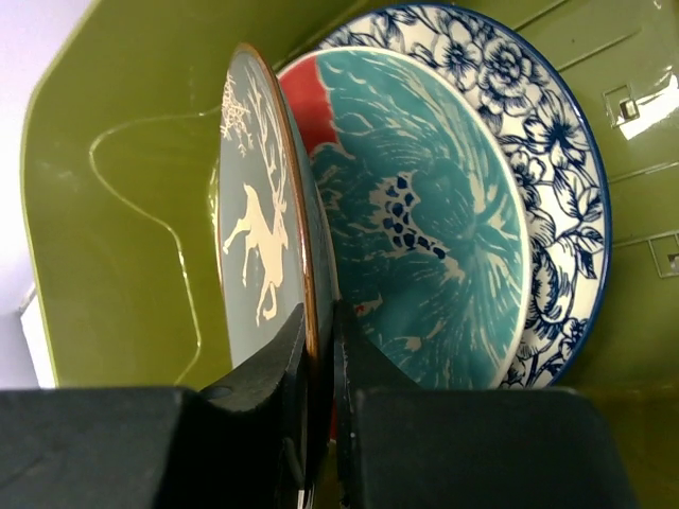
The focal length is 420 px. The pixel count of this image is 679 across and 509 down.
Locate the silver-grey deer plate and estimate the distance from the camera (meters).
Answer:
(256, 234), 0.214 meters

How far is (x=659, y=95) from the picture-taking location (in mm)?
190

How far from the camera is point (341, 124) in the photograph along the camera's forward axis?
0.741ft

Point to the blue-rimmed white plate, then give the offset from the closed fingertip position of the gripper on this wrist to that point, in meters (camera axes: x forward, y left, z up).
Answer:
(552, 191), offset (0.019, -0.090, 0.046)

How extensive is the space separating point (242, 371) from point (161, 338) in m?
0.270

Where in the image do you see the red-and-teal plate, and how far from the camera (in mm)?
(424, 234), 203 mm

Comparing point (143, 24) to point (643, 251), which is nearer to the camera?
point (643, 251)

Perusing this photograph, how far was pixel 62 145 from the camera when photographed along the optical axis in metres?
0.281

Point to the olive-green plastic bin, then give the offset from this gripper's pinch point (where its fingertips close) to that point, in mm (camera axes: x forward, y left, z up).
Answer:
(118, 159), offset (159, 160, 92)

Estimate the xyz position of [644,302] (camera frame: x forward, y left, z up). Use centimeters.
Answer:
(20.0, -14.6, -2.2)

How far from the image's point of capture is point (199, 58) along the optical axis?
0.863 ft

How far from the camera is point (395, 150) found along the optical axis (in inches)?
8.16

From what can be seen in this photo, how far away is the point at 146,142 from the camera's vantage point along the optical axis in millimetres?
314

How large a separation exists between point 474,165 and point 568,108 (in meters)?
0.039

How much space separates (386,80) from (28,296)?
82.7cm

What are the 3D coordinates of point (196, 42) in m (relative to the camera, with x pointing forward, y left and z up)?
(0.249, 0.087, 0.129)

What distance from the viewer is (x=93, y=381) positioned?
27.9cm

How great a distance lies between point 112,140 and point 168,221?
7.6cm

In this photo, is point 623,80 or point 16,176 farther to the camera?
point 16,176

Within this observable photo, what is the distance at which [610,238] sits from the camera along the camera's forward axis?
150 mm
